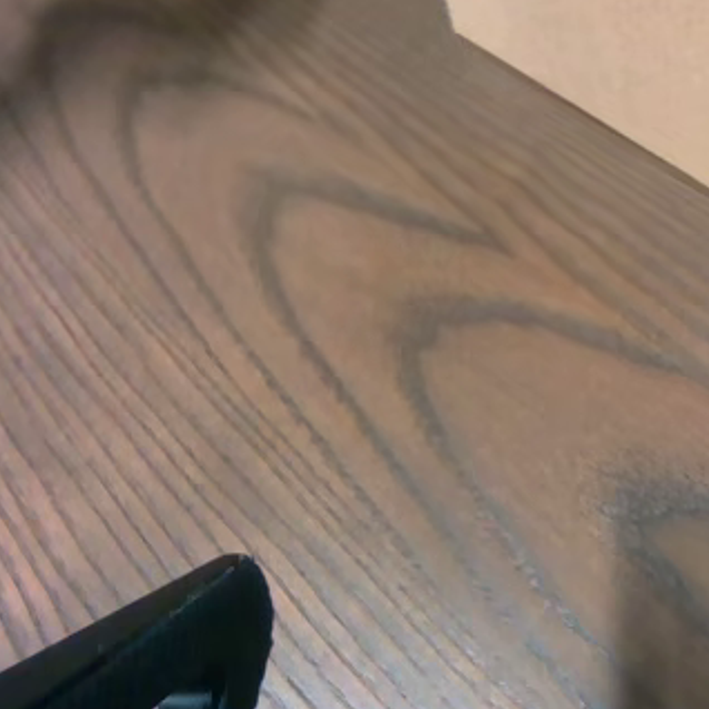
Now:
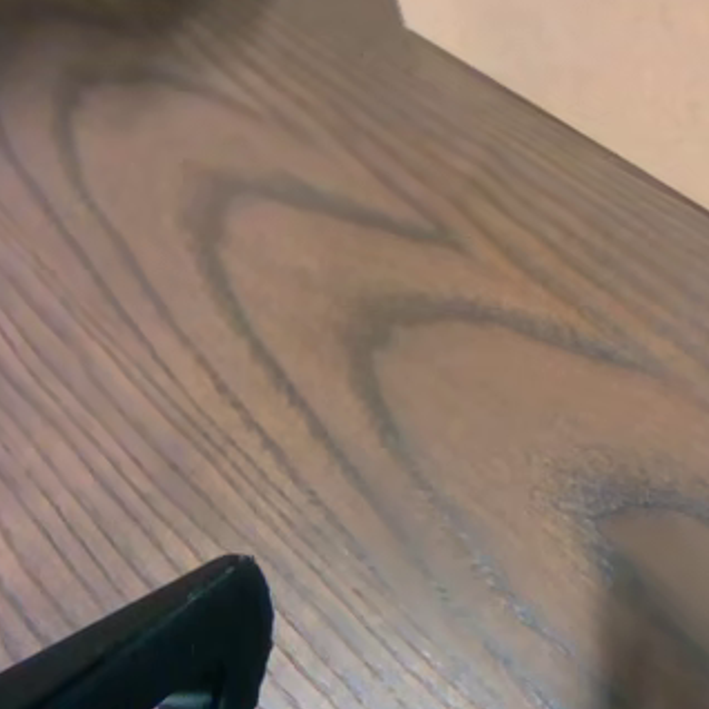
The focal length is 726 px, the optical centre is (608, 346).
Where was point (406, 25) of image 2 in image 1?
[455, 29]
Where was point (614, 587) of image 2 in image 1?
[657, 592]
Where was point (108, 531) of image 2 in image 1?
[163, 521]
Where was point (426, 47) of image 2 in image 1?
[475, 51]
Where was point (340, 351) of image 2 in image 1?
[387, 350]
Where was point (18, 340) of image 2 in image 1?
[80, 333]
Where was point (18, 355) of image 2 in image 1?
[80, 348]
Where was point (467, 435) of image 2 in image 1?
[512, 437]
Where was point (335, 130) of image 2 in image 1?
[385, 132]
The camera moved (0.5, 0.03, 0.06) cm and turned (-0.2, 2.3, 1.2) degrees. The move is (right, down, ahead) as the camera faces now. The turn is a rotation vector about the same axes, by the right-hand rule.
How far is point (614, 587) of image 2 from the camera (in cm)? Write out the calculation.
Match in image 1: (657, 592)
Lens distortion: small
Without the rotation = (657, 592) rotated by (0.2, -2.3, -1.2) degrees = (633, 588)
Shift in x = 633 - 614 = 19 px
Pixels from centre = 633 - 608 = 25 px
Depth = (focal length * move right - pixels from centre * move ahead) / shift = (726 * 0.5 - 25 * 0.06) / 19 = (363 - 1.5) / 19 = 361.5 / 19 = 19.0 cm
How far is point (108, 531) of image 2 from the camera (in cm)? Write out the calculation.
Match in image 1: (163, 521)
Lens distortion: too large to triangulate
Estimated depth: about 20.6 cm
